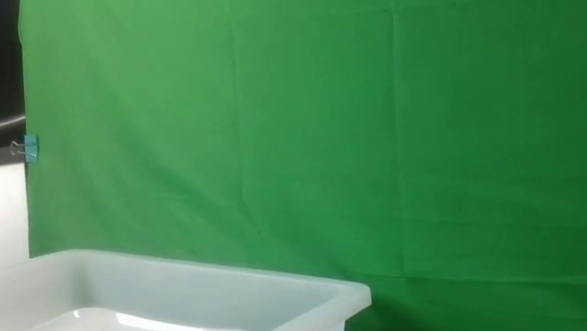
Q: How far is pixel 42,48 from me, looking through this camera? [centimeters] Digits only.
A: 100.1
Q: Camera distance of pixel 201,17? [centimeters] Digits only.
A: 87.9
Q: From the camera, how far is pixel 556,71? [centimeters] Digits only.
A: 68.9
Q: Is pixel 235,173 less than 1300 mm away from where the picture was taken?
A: yes
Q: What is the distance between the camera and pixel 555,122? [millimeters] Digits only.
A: 693
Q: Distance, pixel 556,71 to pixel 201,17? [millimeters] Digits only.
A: 378
